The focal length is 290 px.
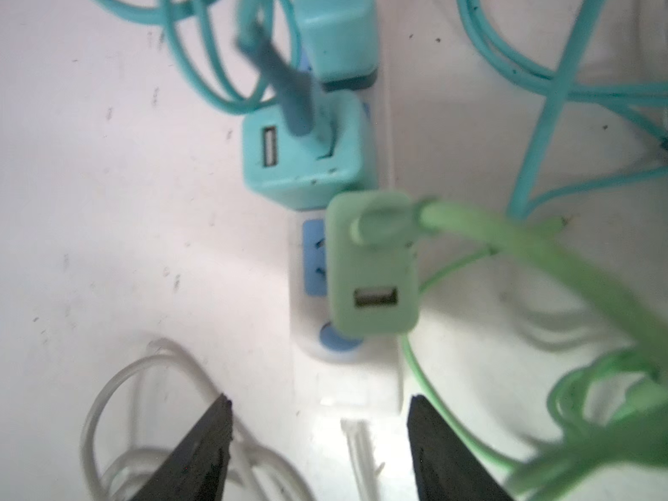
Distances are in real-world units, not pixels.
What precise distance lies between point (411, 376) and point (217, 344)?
0.384 feet

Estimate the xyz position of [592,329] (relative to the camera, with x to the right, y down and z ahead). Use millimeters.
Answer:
(119, 34, 138)

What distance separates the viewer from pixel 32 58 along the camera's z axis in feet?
0.696

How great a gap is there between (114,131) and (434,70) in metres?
0.214

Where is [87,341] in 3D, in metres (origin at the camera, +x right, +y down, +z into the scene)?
(-0.179, 0.061, 0.200)

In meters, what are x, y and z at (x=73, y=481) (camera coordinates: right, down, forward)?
(-0.191, 0.158, 0.203)

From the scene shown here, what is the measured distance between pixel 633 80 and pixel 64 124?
13.65 inches

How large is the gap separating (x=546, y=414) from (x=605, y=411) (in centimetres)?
2.4

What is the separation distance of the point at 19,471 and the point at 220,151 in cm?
28.3

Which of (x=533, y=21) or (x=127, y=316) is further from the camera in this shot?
(x=127, y=316)

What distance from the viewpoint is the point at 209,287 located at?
180 millimetres

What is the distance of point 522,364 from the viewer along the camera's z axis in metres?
0.144

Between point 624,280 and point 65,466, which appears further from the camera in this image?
point 65,466

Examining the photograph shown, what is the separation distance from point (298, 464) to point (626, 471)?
15.7 centimetres

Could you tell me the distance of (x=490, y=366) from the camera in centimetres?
14.7

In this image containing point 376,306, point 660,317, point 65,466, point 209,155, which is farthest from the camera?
point 65,466

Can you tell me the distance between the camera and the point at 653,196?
13.3cm

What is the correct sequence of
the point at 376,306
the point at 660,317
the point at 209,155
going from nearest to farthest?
1. the point at 376,306
2. the point at 660,317
3. the point at 209,155

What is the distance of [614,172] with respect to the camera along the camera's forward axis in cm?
13.6

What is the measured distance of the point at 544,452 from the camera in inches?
5.61

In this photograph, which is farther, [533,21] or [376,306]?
[533,21]

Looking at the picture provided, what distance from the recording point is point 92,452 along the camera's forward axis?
0.652 ft

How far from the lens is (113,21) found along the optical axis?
0.641 feet
